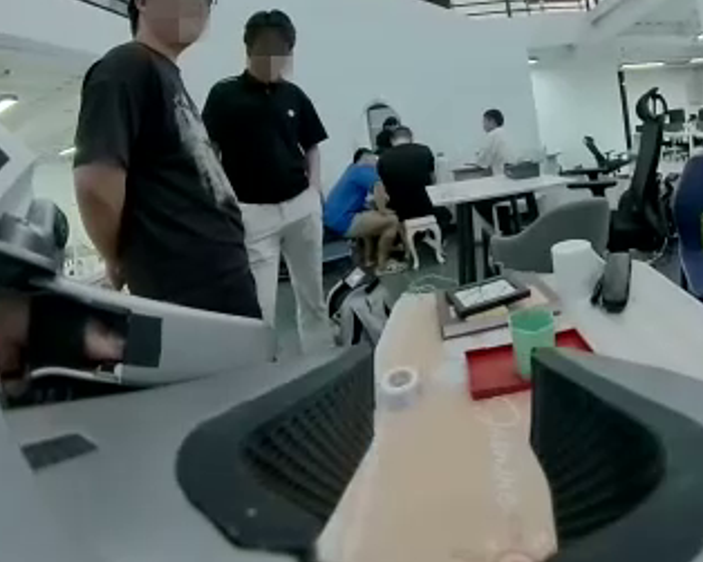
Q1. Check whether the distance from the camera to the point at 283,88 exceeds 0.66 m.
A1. Yes.

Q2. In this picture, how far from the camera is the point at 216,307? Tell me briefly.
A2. The camera is 0.794 m from the point at 216,307.

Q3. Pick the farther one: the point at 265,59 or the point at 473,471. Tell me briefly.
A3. I'd go with the point at 265,59.

